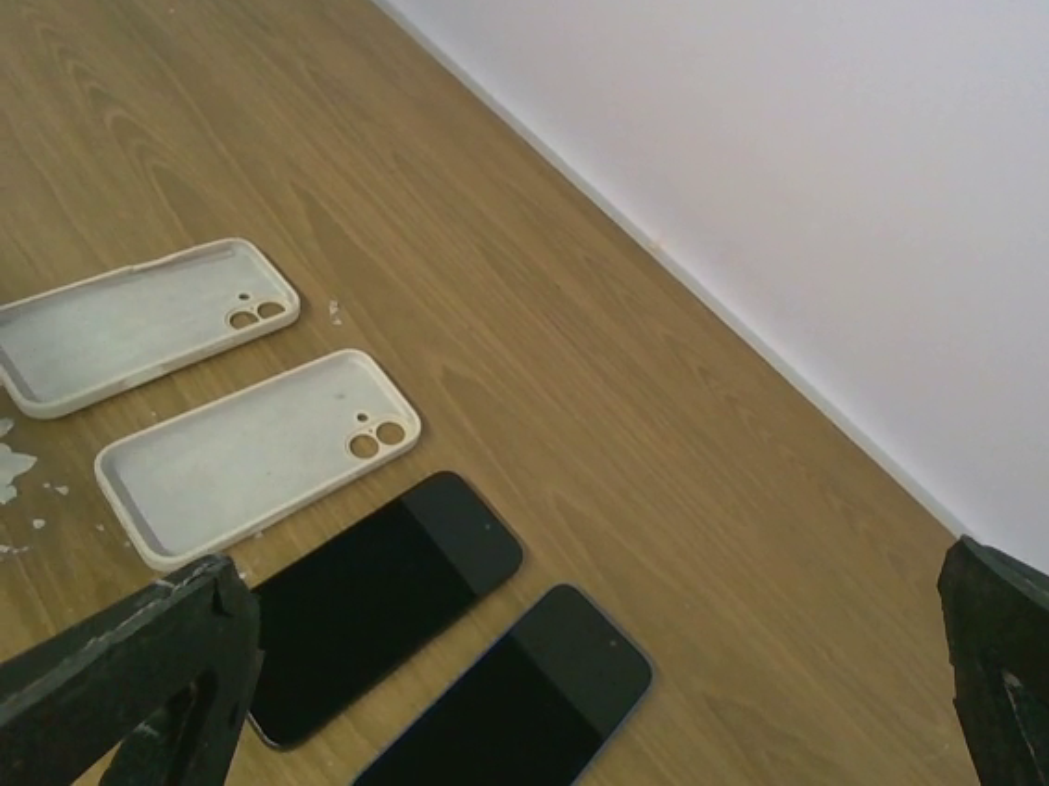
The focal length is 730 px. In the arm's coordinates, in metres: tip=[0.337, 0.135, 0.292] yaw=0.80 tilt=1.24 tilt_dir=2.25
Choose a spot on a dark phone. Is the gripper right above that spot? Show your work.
Dark phone: pixel (393, 581)
Spot straight below the gripper: below the image
Offset right in the image ≈ -0.012 m
Offset up in the image ≈ 0.121 m
Image right, in the arm's axes = (cos(yaw), sin(yaw)) = (cos(0.80), sin(0.80)) = (0.697, 0.717)
Image up, in the arm's axes = (-sin(yaw), cos(yaw)) = (-0.717, 0.697)
Move = offset right × image right + offset up × image up = -0.012 × (0.697, 0.717) + 0.121 × (-0.717, 0.697) = (-0.095, 0.076) m
New position = tip + move = (0.337, 0.135) + (-0.095, 0.076) = (0.242, 0.211) m
Length of the move = √((-0.095)² + 0.076²) = 0.122 m
Lined up (within 0.02 m)? 0.122 ≥ 0.02, so no
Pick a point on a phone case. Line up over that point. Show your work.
Phone case: pixel (93, 340)
Spot straight below the gripper: below the image
Offset right in the image ≈ -0.196 m
Offset up in the image ≈ 0.232 m
Image right, in the arm's axes = (cos(yaw), sin(yaw)) = (cos(0.80), sin(0.80)) = (0.697, 0.717)
Image up, in the arm's axes = (-sin(yaw), cos(yaw)) = (-0.717, 0.697)
Move = offset right × image right + offset up × image up = -0.196 × (0.697, 0.717) + 0.232 × (-0.717, 0.697) = (-0.303, 0.021) m
New position = tip + move = (0.337, 0.135) + (-0.303, 0.021) = (0.034, 0.156) m
Length of the move = √((-0.303)² + 0.021²) = 0.304 m
Lined up before the move (within 0.02 m)? 0.304 ≥ 0.02, so no
